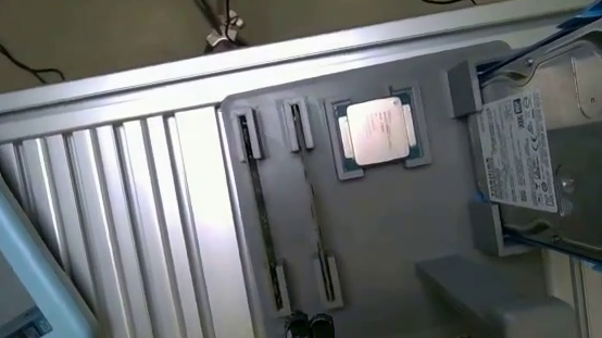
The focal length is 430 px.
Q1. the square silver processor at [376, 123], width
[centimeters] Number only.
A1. 4.4

